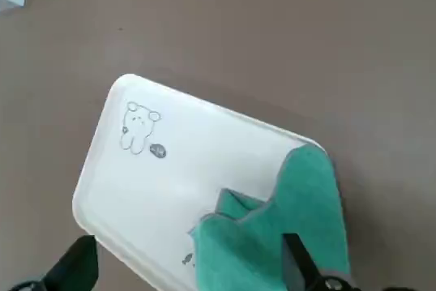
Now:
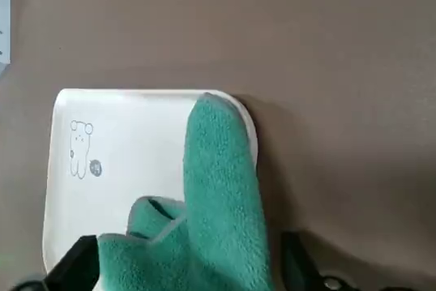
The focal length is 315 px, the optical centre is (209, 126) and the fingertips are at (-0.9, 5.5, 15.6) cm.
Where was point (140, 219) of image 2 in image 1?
[226, 204]
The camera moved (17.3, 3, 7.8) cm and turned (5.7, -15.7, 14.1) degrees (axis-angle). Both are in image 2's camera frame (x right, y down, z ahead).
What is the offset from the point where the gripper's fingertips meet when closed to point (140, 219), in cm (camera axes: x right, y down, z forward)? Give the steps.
Same point in image 1: (226, 204)
Lens distortion: small
Corrected for the turn = (226, 204) rotated by (-5.7, 15.7, -14.1) degrees = (342, 226)
Shift in x = 342 - 140 = 202 px
Pixels from centre = 342 - 209 = 133 px
Depth = (focal length * move right - pixels from centre * move ahead) / shift = (315 * 17.3 - 133 * 7.8) / 202 = (5449.5 - 1037.4) / 202 = 4412.1 / 202 = 21.8 cm
Right of the camera = (x - centre x) * depth / focal length = (140 - 209) * 21.8 / 315 = -4.8 cm
Down from the camera = (y - centre y) * depth / focal length = (219 - 126) * 21.8 / 315 = 6.4 cm
Offset = (right, down, depth) - fingertips = (-4.8, 6.4, 21.8) - (-0.9, 5.5, 15.6) = (-3.9, 0.9, 6.2) cm
Would the fingertips close on that exact spot? no
